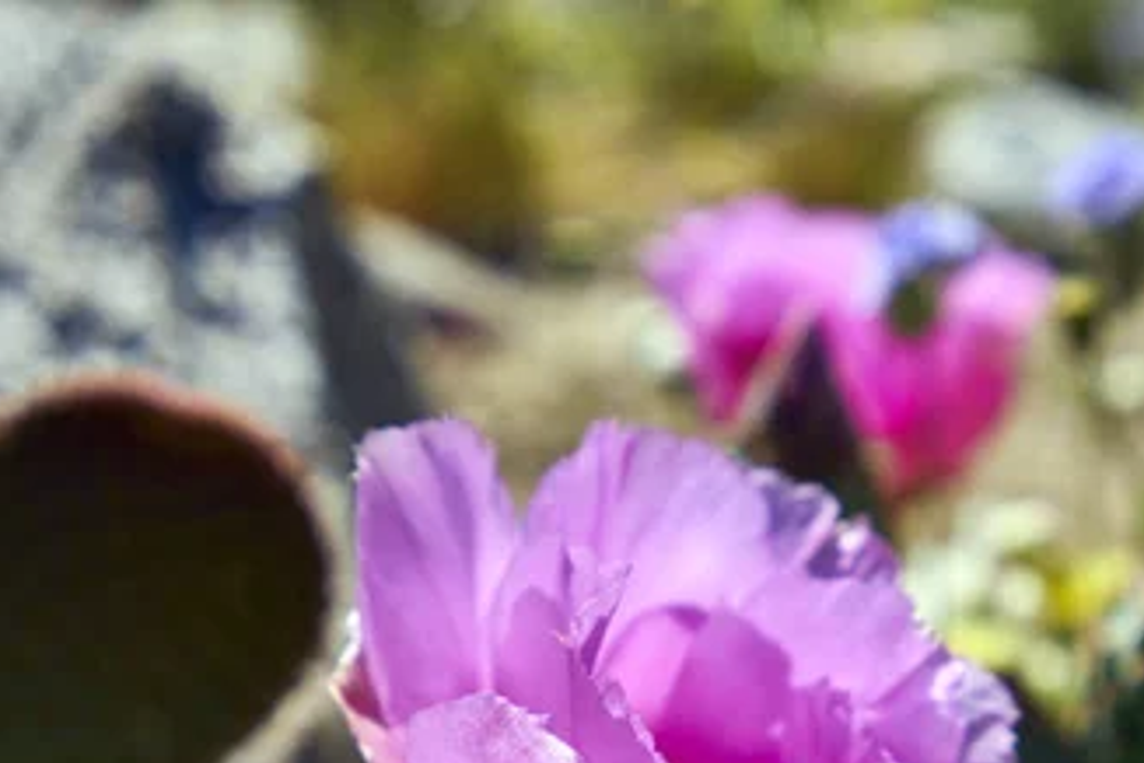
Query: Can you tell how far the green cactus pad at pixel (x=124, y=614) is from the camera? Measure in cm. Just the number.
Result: 49
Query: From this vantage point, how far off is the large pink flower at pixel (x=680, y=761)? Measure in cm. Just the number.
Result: 36
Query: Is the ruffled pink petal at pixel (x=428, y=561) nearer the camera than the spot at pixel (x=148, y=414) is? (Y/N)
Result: Y
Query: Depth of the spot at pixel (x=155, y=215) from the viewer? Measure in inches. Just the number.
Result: 29
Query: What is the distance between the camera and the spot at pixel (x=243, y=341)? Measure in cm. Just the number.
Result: 71
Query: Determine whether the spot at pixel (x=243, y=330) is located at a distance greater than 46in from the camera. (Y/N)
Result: N
